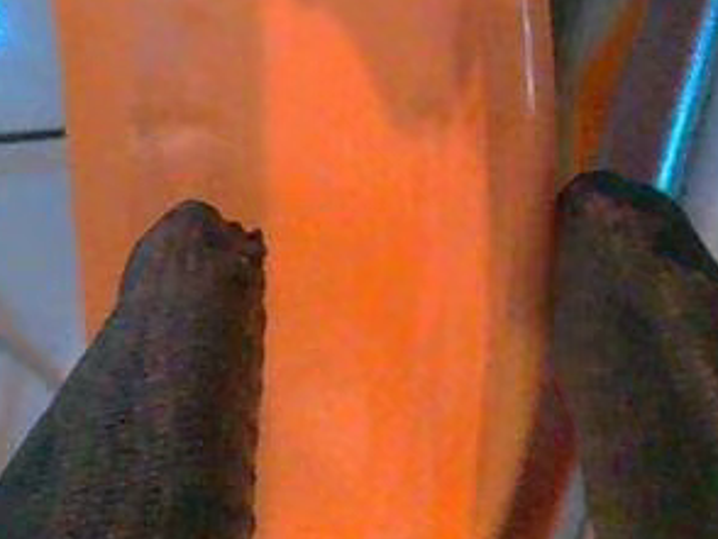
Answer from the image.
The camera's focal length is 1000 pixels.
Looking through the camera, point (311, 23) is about 17.9 cm away.
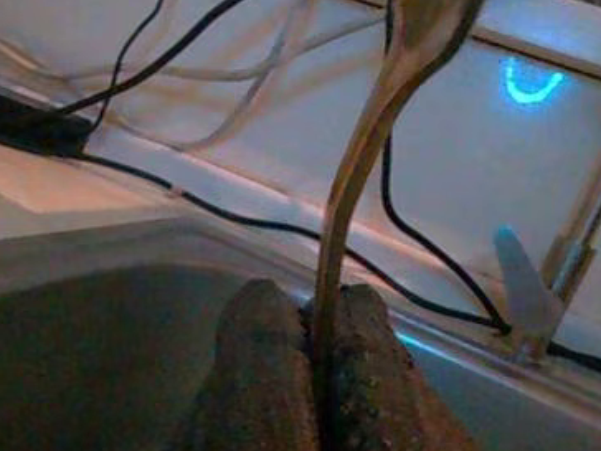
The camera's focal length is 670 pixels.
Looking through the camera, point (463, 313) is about 49.1 cm away.
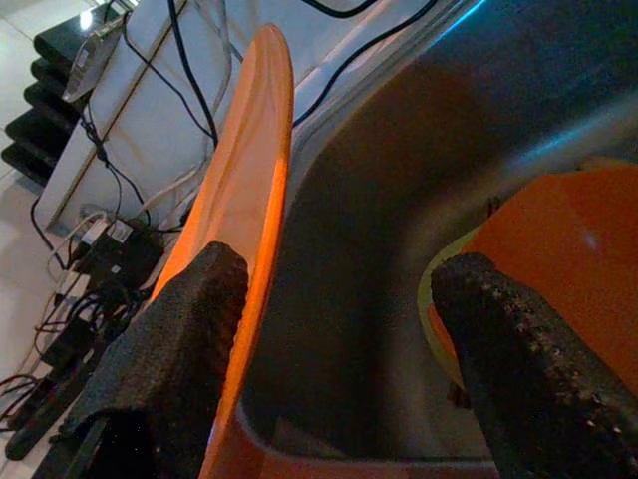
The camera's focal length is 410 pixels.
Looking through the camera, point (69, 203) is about 79.0 cm away.
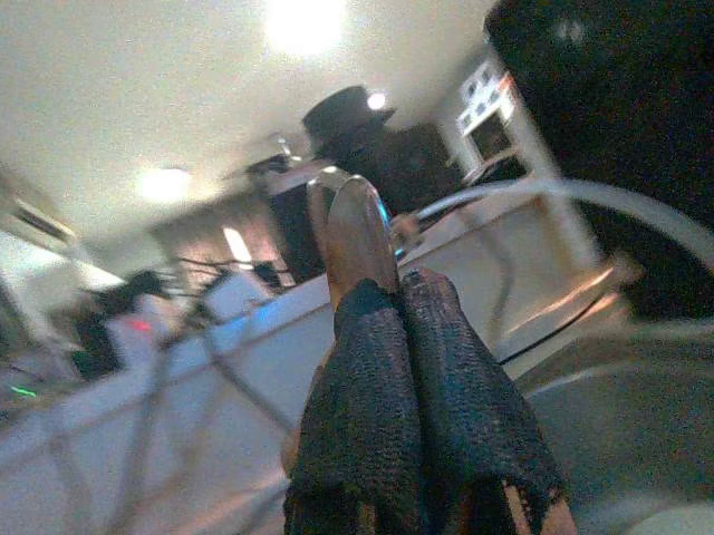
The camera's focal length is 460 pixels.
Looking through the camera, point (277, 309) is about 54.8 cm away.
